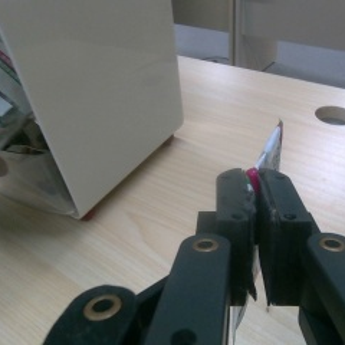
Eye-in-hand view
The scene depth at the spot at pixel (142, 127) is 284 mm.
Of the pair the spot at pixel (236, 252) and the spot at pixel (197, 179), the one farther out is the spot at pixel (197, 179).
Checking the spot at pixel (80, 117) against the spot at pixel (125, 322), the one with less depth is the spot at pixel (125, 322).
The depth of the spot at pixel (154, 97) is 285 mm.
Relative to the camera, the spot at pixel (149, 42) sits at a depth of 257 mm.
The segment joining the spot at pixel (80, 117) and the spot at pixel (236, 252) has a length of 176 mm.
